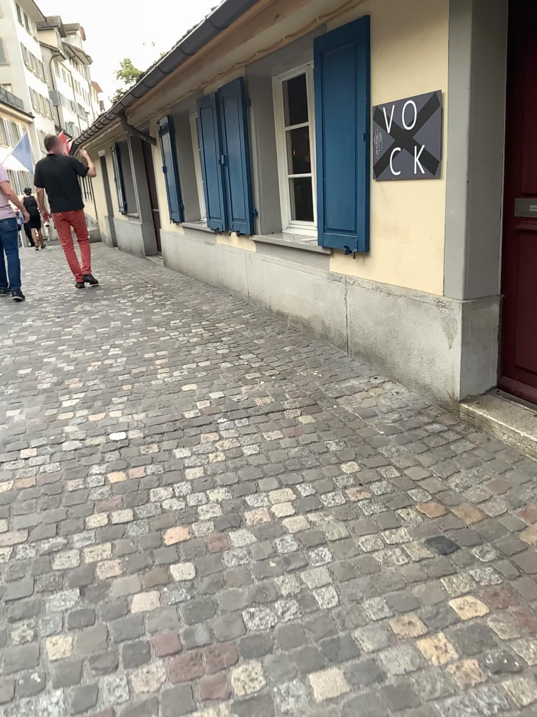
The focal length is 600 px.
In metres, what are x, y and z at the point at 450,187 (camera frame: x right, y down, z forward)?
(0.83, -0.78, 2.75)

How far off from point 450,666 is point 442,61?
7.94ft

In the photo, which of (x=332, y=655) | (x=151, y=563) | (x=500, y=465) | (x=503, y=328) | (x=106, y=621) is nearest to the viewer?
(x=332, y=655)

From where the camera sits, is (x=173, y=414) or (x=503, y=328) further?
(x=173, y=414)

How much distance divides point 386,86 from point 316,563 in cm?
240

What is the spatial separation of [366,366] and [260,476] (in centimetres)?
136

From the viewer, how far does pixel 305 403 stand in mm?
3279

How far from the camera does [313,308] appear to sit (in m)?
4.32

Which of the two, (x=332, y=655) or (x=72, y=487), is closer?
(x=332, y=655)

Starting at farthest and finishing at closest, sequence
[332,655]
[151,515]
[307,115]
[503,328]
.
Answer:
[307,115], [503,328], [151,515], [332,655]

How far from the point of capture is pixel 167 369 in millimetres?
3963

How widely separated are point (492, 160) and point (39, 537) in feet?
8.22

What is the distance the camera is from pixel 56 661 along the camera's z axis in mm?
1726

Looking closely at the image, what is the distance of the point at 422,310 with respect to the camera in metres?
3.14

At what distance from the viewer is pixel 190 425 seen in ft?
10.2

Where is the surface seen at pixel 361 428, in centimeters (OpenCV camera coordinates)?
(45, 36, 297)

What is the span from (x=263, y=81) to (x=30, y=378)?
9.27 ft

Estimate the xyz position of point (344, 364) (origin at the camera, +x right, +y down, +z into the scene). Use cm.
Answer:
(47, 5, 381)

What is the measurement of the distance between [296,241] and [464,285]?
1.82 m

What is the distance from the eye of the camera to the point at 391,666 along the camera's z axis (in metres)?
1.65

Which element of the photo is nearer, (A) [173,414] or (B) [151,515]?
(B) [151,515]

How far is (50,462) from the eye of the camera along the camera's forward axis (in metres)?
2.83

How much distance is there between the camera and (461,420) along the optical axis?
2914 millimetres
